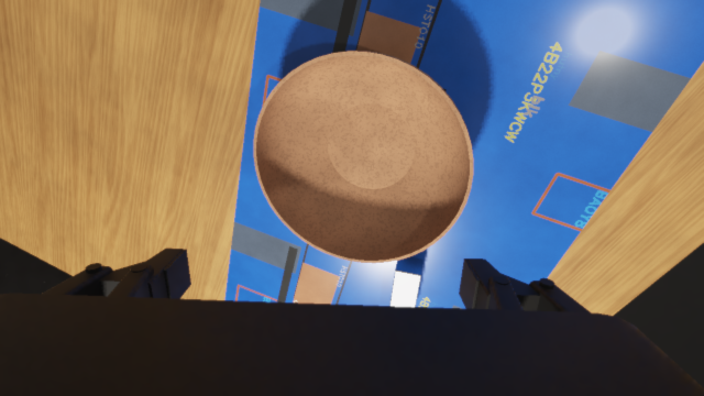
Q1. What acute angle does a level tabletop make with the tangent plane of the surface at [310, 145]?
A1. about 29 deg

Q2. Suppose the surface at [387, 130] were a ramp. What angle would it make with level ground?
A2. about 0 deg

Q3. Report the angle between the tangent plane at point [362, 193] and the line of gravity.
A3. about 65 deg

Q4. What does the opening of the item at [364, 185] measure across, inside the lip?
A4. about 0.162 m

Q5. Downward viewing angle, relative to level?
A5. about 60 deg

